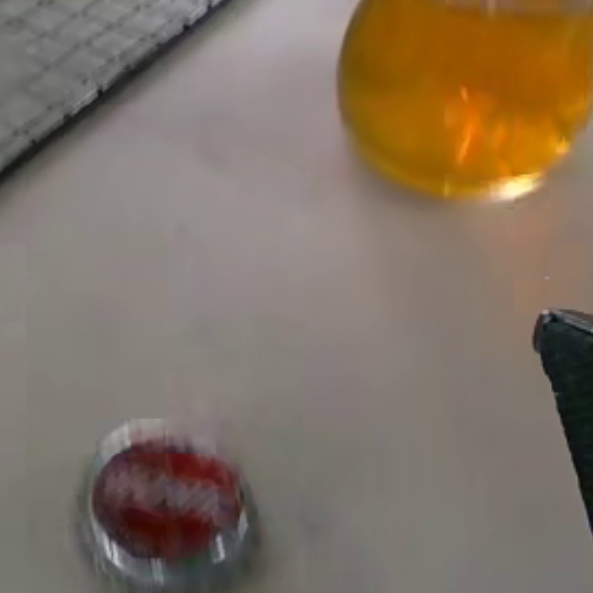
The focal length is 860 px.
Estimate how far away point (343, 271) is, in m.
0.17
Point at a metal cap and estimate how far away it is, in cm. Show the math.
Pixel: (168, 519)
Endpoints: (87, 479), (251, 551)
Span in pixels = √((251 − 87)² + (551 − 479)²) = 179 px
Actual span ≈ 2.7 cm
Depth = focal length × actual span ÷ span in pixels = 860 × 2.7 ÷ 179 = 13.0 cm
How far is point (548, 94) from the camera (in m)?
0.18
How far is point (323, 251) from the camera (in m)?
0.17
